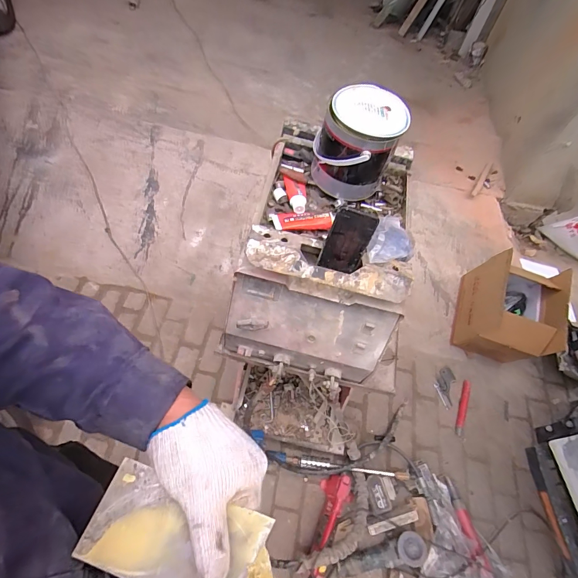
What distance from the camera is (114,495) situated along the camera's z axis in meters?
0.304

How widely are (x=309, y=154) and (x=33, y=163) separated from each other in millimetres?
1710

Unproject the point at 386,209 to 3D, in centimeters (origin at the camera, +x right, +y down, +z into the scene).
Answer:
(22.1, -18.0, 82.2)

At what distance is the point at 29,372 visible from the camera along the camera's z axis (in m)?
0.297

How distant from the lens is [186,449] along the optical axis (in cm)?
29.1

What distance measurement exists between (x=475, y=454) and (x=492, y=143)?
163.9 cm

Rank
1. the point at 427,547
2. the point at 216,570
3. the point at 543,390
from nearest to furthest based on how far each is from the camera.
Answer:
the point at 216,570, the point at 427,547, the point at 543,390

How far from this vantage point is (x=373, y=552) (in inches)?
46.35

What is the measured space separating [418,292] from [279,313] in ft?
3.701

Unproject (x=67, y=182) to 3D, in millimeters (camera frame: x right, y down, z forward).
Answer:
(-1090, -527, 1789)

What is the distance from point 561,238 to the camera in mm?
2051

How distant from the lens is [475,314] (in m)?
1.497

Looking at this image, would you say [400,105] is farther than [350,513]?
No

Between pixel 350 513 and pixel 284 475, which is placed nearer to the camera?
pixel 350 513

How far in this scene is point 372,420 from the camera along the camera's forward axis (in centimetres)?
144.0

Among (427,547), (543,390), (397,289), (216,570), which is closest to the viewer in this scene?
(216,570)

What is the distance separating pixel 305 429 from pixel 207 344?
534 mm

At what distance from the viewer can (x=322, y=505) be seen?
4.046 feet

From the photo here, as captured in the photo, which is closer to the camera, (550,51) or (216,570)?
(216,570)

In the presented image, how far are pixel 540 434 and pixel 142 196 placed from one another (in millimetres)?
1838

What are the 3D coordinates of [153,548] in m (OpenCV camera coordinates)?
(-0.107, 0.206, 0.288)

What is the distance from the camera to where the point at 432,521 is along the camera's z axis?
1.238m
